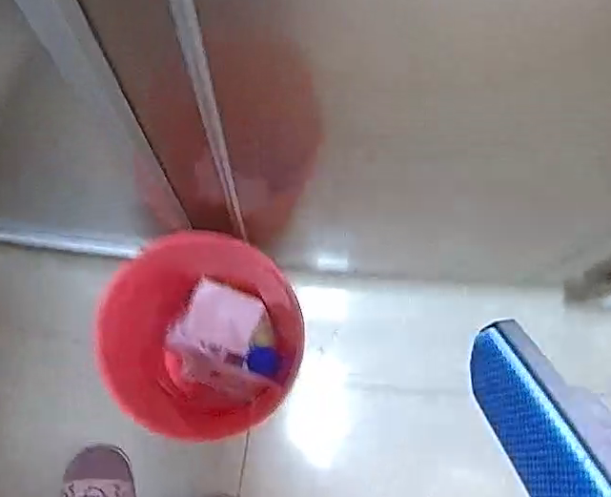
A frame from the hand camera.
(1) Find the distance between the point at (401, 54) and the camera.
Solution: 25.4 cm
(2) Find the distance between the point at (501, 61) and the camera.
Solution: 25.0 cm
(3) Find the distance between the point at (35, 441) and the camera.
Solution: 72.5 cm
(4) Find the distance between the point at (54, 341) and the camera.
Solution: 76.2 cm
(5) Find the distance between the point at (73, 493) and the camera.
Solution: 68.9 cm
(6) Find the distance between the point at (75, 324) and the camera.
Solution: 77.0 cm
